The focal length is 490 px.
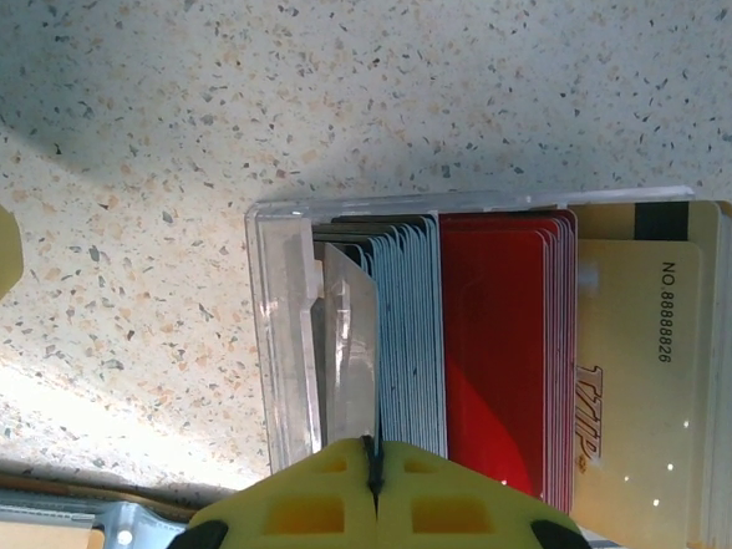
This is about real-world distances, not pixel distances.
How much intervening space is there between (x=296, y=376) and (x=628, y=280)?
11.3cm

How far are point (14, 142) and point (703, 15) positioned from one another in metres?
0.249

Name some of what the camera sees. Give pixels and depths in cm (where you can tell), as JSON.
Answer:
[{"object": "credit cards", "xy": [499, 345], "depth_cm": 13.2}, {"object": "clear tray", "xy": [269, 331]}, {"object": "pale card", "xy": [351, 345]}]

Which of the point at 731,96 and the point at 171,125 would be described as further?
the point at 731,96

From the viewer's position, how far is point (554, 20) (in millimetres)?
177

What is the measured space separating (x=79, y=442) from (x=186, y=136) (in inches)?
4.44

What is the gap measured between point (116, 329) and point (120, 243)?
2.9 centimetres

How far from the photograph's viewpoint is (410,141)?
174 mm

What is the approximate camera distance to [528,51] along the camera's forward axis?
17.7cm

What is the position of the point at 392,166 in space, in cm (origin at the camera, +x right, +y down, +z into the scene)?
(1.0, -3.8, 17.4)

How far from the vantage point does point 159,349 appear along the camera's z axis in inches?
6.66

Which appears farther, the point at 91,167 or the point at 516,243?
the point at 91,167

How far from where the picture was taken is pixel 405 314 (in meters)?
0.122

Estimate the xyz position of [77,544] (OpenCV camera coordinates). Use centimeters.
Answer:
(-9.7, 9.1, 16.1)

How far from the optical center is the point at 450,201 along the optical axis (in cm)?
17.9

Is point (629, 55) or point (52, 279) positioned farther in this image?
point (629, 55)

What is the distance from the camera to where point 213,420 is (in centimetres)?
17.6

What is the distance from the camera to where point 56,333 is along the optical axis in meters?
0.163
